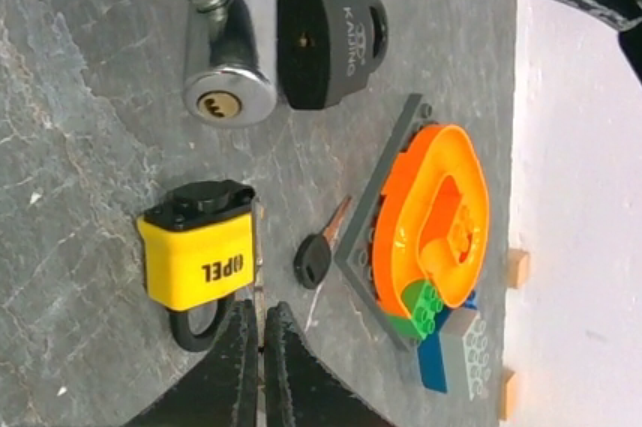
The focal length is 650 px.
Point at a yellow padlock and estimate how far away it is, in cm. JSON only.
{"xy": [195, 229], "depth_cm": 24.1}
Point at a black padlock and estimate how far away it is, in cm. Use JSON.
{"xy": [332, 17], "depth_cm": 28.7}
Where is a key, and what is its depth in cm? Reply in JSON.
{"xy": [314, 252], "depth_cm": 34.7}
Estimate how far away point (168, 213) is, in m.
0.248
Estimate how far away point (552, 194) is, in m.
0.611
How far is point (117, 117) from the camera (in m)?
0.238
